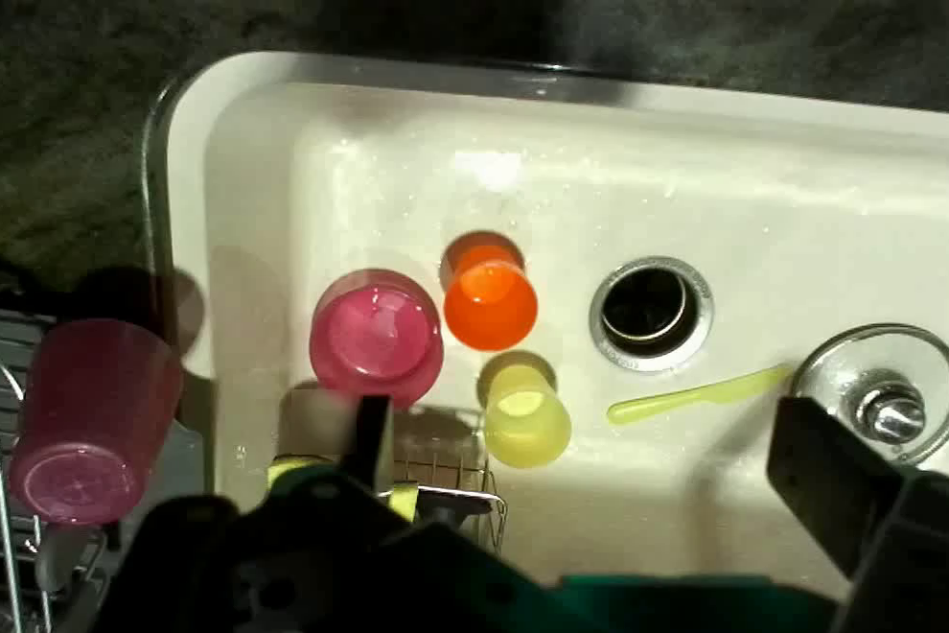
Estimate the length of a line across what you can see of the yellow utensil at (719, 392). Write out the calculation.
Actual span ≈ 17.3 cm
Edge pixels: (608, 418), (789, 376)
Span in the image = √((789 − 608)² + (418 − 376)²) = 186 px
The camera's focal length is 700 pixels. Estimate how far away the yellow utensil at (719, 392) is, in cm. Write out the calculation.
Depth = focal length × actual span ÷ span in the image = 700 × 17.3 ÷ 186 = 65.1 cm
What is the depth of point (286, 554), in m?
0.112
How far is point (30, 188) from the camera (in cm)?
41.3
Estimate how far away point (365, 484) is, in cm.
12.6
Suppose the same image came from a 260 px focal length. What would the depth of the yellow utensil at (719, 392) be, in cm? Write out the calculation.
Depth = focal length × actual span ÷ span in the image = 260 × 17.3 ÷ 186 = 24.2 cm
